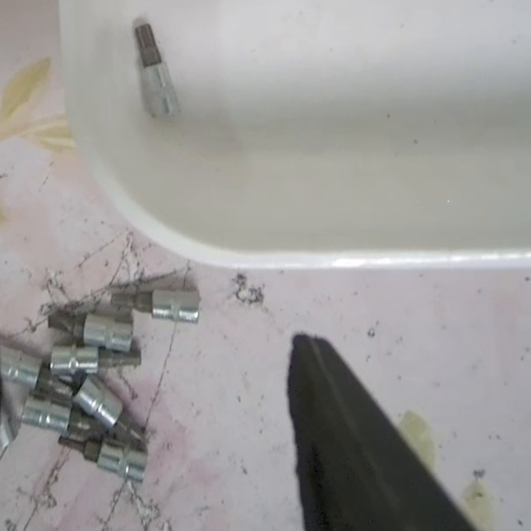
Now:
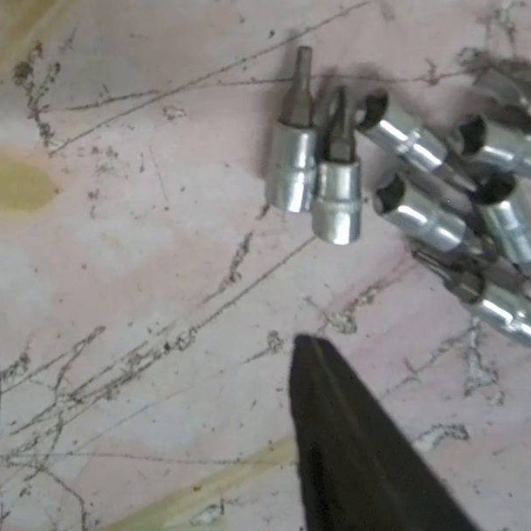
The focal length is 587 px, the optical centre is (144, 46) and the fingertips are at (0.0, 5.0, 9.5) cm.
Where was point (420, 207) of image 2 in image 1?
[35, 410]
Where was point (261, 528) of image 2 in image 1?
out of view
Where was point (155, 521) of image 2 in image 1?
out of view
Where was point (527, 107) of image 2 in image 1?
[73, 331]
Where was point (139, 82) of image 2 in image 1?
out of view
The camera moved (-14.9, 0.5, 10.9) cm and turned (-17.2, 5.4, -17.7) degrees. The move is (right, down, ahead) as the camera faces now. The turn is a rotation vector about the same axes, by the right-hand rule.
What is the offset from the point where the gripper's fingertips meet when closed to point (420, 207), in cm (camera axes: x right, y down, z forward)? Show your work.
In image 1: (35, 410)
Lens distortion: small
Without the rotation = (35, 410) rotated by (17.2, -5.4, 17.7) degrees = (-78, 156)
Parallax in x = -78 − 420 = -498 px
Pixels from centre = -78 − 144 = -222 px
Depth = (focal length × move right − pixels from centre × move ahead) ÷ parallax = (587 × (-14.9) − (-222) × 10.9) ÷ (-498) = (-8746.3 − (-2419.8)) ÷ (-498) = -6326.5 ÷ (-498) = 12.7 cm
Right of the camera ≈ 6.0 cm
Down from the camera ≈ 3.3 cm
Offset = (right, down, depth) − fingertips = (6.0, 3.3, 12.7) − (0.0, 5.0, 9.5) = (6.0, -1.7, 3.2) cm
Between the fingers? no
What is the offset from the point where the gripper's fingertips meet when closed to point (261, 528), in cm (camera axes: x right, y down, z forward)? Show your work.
In image 1: out of view, so can't triangulate
Estimated depth ≈ 16.7 cm
Right of the camera ≈ 3.3 cm
Down from the camera ≈ 12.9 cm
Offset = (right, down, depth) − fingertips = (3.3, 12.9, 16.7) − (0.0, 5.0, 9.5) = (3.3, 7.9, 7.2) cm
Between the fingers? no
